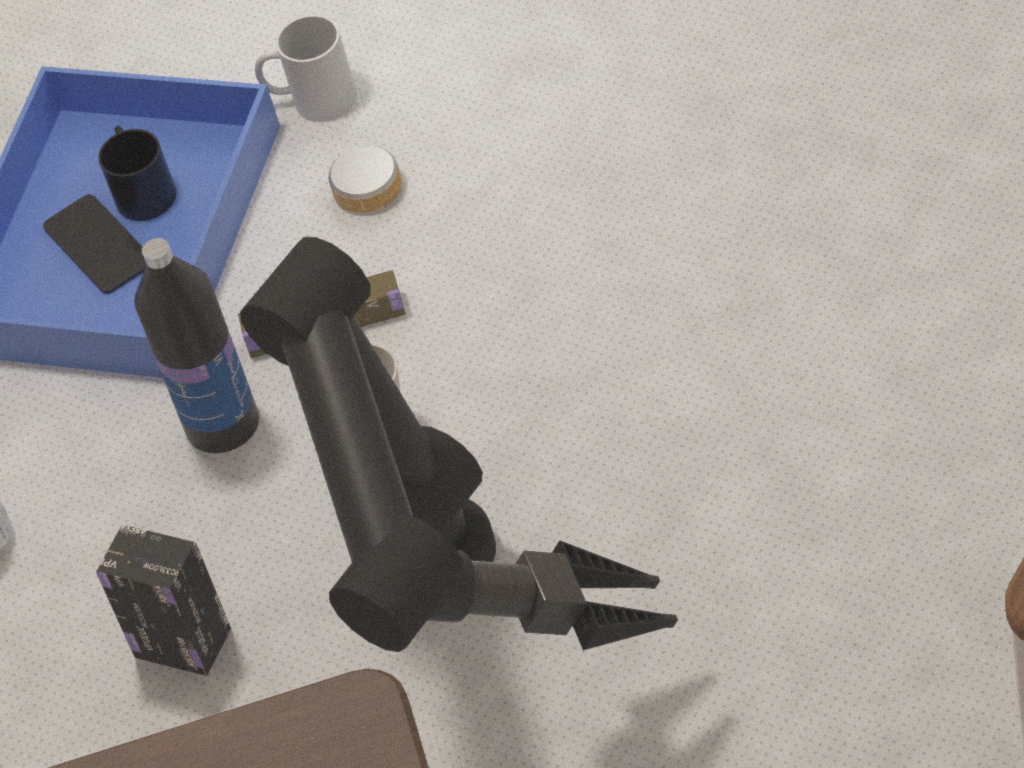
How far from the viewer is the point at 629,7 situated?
168.70 inches

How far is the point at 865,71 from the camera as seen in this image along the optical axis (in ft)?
13.621

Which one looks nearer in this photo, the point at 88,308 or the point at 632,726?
the point at 632,726

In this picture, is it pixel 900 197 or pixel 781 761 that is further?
pixel 900 197

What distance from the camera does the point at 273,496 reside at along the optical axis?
12.801 feet

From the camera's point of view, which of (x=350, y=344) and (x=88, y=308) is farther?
(x=88, y=308)

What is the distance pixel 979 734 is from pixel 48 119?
57.89 inches

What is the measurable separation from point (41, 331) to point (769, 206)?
862 millimetres

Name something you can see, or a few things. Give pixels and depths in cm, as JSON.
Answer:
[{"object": "can", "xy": [365, 179], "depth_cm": 413.2}, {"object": "bottle", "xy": [194, 351], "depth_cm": 381.4}]

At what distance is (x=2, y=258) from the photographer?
419.7 centimetres

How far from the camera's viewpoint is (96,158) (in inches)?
168.29

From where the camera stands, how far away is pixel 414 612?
3.368 metres

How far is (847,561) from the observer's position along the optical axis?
3714mm

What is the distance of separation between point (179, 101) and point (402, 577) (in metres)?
1.088

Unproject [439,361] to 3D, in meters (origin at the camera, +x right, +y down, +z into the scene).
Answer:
(-0.084, -0.026, 3.983)

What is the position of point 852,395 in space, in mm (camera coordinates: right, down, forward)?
(379, 13, 3852)

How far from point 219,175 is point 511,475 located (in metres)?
0.619

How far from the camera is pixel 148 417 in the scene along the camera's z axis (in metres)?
4.005
